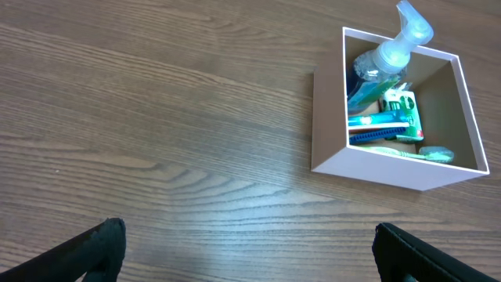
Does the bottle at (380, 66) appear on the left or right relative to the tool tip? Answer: right
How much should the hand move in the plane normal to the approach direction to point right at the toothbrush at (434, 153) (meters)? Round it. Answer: 0.26 m to the right, 0.10 m down
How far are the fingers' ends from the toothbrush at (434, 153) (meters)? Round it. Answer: roughly 0.37 m
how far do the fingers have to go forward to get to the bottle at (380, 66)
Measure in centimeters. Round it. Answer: roughly 26 cm
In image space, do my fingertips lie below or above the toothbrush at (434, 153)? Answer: below
